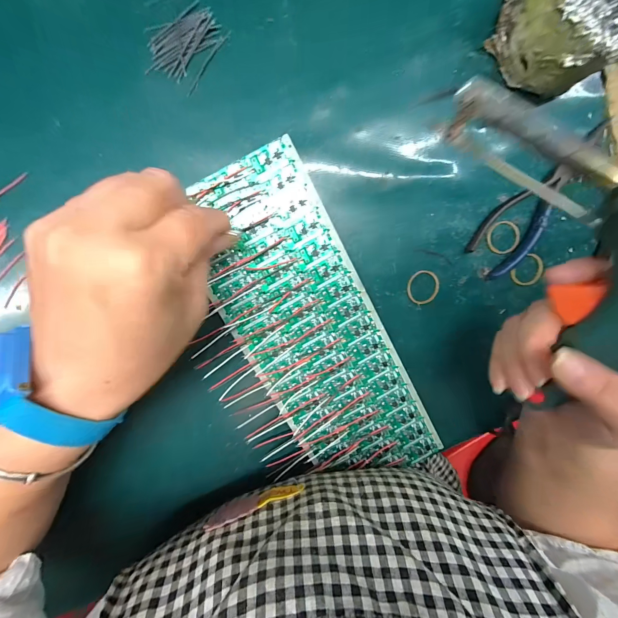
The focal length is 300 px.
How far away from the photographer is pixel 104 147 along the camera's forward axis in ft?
0.741

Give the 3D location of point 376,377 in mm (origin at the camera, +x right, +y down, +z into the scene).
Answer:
(60, 61, 265)

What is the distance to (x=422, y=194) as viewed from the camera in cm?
24.9

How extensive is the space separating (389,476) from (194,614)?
0.149 meters

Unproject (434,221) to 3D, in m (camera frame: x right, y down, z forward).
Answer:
(0.109, -0.076, 0.257)

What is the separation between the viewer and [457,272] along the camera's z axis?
267mm

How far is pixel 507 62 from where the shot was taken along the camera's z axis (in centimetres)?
23.4

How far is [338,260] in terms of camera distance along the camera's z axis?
0.799ft

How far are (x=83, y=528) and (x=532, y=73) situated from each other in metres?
0.541

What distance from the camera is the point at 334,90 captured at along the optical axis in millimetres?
232

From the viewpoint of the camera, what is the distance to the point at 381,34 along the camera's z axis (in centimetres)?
22.2

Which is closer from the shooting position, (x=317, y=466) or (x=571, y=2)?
(x=571, y=2)

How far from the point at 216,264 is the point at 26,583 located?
0.797ft

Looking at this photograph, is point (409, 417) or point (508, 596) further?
point (409, 417)

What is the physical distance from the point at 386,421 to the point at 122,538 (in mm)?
276

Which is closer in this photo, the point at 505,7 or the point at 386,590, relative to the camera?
the point at 386,590

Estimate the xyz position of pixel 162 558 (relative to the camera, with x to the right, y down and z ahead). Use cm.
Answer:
(-9.7, 16.5, 19.6)

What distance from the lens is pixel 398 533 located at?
0.190 meters

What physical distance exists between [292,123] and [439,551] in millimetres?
312

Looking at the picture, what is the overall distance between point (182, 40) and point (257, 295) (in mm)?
190

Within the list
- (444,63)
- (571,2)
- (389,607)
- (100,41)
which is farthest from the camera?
(444,63)

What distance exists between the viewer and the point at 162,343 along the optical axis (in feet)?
0.449

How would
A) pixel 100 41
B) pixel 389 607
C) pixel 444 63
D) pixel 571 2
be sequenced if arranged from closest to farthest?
1. pixel 389 607
2. pixel 571 2
3. pixel 100 41
4. pixel 444 63
